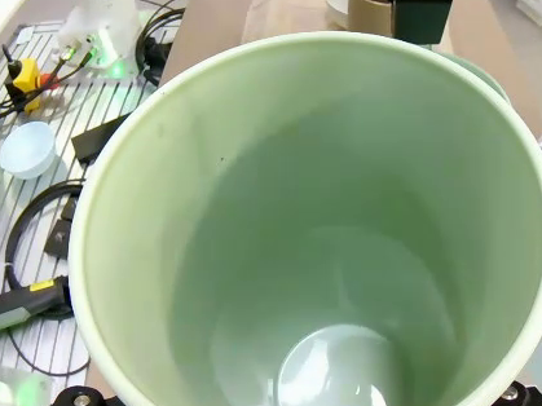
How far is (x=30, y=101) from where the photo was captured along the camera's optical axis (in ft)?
2.794

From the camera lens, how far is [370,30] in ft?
1.845

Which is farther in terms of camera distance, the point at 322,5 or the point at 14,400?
the point at 322,5

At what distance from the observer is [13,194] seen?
76.0cm

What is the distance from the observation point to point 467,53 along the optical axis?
717mm

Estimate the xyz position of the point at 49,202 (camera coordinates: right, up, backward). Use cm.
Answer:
(-38.1, -0.1, -74.6)

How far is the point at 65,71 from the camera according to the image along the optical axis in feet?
2.839

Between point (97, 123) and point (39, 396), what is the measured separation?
0.499 metres

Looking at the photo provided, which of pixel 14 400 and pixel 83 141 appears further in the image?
pixel 83 141

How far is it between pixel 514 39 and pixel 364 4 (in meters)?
2.044

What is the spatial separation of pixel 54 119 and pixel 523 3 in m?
2.487

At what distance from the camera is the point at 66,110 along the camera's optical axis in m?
0.863

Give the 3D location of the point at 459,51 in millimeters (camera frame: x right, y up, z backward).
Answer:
(316, 259, -720)

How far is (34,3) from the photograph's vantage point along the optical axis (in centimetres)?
238.8

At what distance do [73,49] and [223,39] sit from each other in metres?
0.356

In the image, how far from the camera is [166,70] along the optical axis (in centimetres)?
70.1

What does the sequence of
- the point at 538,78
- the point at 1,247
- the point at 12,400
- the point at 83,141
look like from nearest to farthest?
the point at 12,400 < the point at 1,247 < the point at 83,141 < the point at 538,78

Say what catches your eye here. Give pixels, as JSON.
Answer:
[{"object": "mint green cup", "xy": [321, 254]}]
